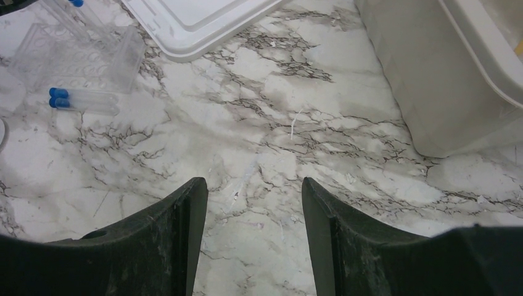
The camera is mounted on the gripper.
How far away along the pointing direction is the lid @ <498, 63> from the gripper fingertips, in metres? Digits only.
0.045

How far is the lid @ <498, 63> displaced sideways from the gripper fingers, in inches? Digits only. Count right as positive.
5.2

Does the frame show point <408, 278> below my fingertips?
yes

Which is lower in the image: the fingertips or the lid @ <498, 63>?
the fingertips

